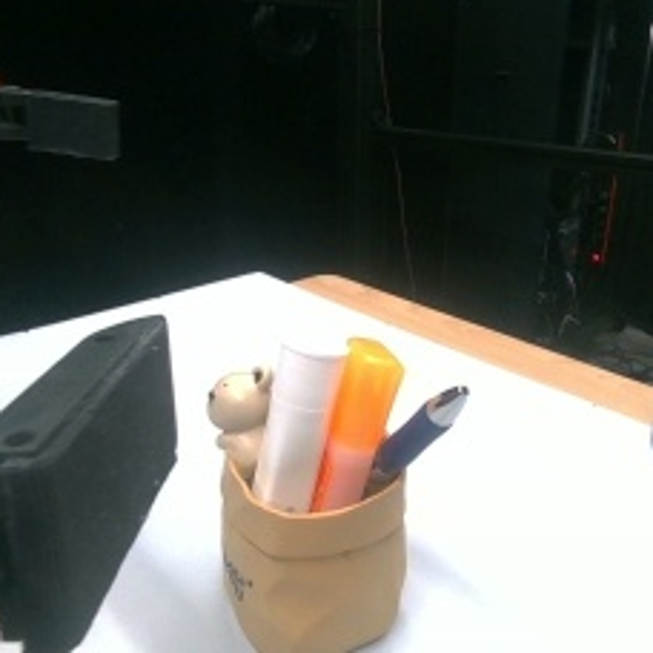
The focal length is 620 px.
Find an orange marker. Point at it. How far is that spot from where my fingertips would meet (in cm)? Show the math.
Where the fingertips would meet: pixel (397, 345), depth ≈ 11.2 cm
Orange marker: pixel (373, 373), depth ≈ 21.9 cm
Forward = object depth - fingertip depth = 21.9 - 11.2 = 10.7 cm
Right of the fingertips ≈ 0.0 cm
Down from the fingertips ≈ 1.6 cm
Distance = sqrt(forward^2 + right^2 + down^2) = sqrt(10.7^2 + 0.0^2 + 1.6^2) = 10.8 cm
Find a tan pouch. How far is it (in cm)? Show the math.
Location: (313, 565)
Edge pixels: (224, 557), (405, 557)
Apparent size = 405 - 224 = 181 px
True size ≈ 6.9 cm
Depth = focal length * true size / apparent size = 620 * 6.9 / 181 = 23.6 cm
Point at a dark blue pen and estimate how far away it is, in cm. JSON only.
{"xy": [402, 445], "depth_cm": 21.5}
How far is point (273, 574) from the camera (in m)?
0.22
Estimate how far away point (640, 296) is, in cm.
204.8
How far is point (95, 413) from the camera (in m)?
0.07
